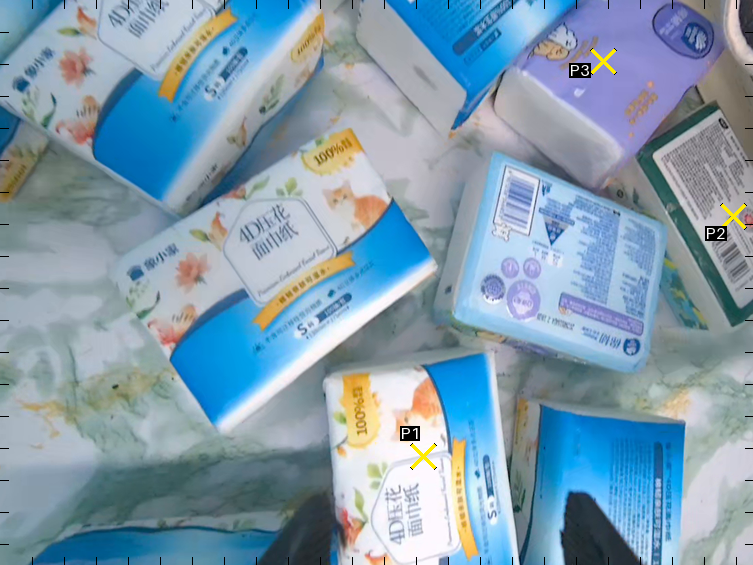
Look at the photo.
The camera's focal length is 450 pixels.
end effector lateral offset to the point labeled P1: left by 8 mm
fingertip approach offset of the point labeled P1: 103 mm
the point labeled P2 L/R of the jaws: right
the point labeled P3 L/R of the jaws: right
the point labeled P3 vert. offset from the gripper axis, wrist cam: up by 61 mm
